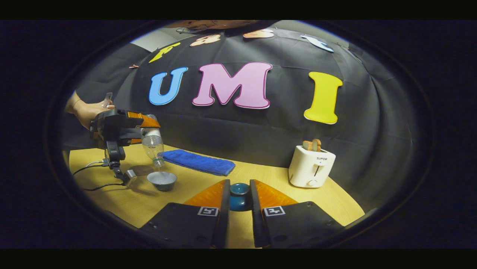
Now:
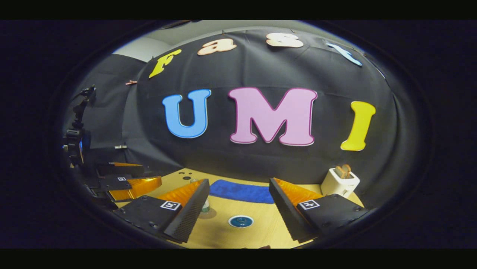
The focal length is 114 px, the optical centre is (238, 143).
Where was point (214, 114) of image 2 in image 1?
[184, 84]
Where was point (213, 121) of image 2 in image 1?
[183, 90]
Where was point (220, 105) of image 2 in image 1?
[191, 78]
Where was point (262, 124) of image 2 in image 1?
[220, 88]
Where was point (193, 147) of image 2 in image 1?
[163, 113]
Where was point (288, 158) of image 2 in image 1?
[243, 122]
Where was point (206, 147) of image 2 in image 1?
[172, 113]
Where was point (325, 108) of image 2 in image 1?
[285, 78]
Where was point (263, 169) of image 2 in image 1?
[217, 134]
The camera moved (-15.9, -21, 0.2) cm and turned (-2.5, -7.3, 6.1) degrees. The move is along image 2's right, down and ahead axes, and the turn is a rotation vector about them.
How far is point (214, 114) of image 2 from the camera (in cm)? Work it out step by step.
In image 1: (184, 84)
Lens distortion: too large to triangulate
Depth ≈ 49.8 cm
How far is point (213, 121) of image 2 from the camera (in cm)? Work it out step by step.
In image 1: (183, 90)
Lens distortion: too large to triangulate
Depth ≈ 51.0 cm
